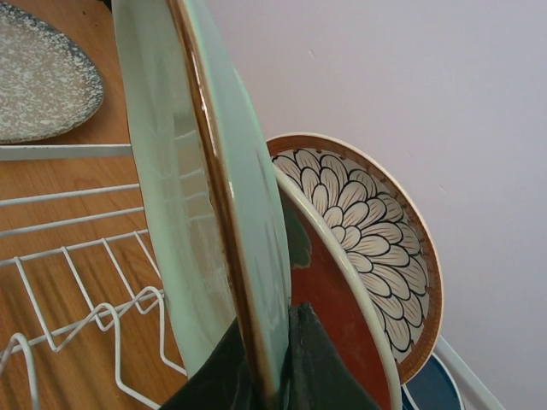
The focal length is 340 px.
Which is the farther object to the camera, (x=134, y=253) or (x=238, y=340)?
(x=134, y=253)

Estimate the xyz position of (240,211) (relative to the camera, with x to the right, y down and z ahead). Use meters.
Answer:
(-0.007, 0.002, 0.068)

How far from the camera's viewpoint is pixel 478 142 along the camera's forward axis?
30.0 centimetres

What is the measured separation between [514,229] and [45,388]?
383 mm

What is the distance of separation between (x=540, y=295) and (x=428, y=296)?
16.4cm

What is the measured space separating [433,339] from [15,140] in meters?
0.37

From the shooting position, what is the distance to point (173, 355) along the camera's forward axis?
272mm

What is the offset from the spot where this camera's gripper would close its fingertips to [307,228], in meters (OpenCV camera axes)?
(0.011, -0.023, 0.031)

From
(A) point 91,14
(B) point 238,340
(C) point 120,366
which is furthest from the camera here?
(A) point 91,14

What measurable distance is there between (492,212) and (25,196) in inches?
16.44

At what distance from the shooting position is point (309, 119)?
0.41 metres

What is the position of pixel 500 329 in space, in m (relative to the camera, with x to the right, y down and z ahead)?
(0.215, 0.119, 0.312)

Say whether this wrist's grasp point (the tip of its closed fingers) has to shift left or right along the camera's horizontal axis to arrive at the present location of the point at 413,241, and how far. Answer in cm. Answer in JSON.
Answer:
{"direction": "right", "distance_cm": 8.7}

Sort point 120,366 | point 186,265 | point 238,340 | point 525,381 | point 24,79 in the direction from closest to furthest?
1. point 238,340
2. point 186,265
3. point 120,366
4. point 525,381
5. point 24,79

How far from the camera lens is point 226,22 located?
0.47 m

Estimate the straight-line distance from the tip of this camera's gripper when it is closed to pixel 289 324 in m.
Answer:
0.02

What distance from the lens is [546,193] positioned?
0.905 ft

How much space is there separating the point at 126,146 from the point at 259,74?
265 millimetres

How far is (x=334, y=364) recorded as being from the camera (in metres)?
0.06

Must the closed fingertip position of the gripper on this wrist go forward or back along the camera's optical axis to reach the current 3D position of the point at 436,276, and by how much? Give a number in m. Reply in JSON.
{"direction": "forward", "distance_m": 0.094}

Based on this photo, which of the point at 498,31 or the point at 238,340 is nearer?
the point at 238,340

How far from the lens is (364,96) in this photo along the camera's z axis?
361 millimetres

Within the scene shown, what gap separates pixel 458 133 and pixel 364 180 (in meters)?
0.14

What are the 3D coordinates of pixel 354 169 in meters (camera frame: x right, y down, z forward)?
(0.056, -0.023, 0.230)

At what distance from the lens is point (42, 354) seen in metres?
0.23

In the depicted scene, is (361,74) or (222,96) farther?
(361,74)

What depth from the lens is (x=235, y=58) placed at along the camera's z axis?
46.9cm
